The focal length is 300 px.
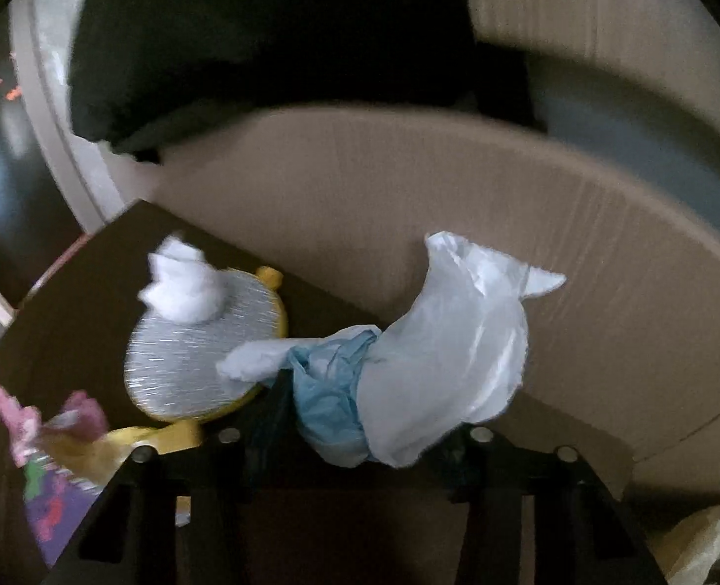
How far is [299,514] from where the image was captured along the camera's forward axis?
10.2cm

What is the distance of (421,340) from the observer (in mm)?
97

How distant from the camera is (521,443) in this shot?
0.113 metres

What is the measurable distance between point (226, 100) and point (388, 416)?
0.488ft

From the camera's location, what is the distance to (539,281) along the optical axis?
8.9 cm

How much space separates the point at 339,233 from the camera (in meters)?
0.143

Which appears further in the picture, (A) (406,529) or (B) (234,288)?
(B) (234,288)

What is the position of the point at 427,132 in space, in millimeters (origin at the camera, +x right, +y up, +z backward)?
(21, 50, -83)

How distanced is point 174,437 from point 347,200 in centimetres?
12.7

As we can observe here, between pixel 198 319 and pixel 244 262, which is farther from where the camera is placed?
pixel 244 262

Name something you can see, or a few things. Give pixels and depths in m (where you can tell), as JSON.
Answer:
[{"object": "yellowish bag", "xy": [701, 551]}, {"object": "white tissue wad", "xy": [180, 285], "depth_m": 0.148}]

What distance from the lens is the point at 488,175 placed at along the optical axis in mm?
80

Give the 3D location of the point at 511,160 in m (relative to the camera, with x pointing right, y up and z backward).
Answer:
(0.043, 0.038, -0.073)

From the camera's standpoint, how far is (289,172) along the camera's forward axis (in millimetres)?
135

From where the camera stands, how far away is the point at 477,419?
0.277 feet

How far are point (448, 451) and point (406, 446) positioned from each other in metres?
0.014

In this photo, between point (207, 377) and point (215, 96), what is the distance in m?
0.140

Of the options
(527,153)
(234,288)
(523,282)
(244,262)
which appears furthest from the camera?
(244,262)
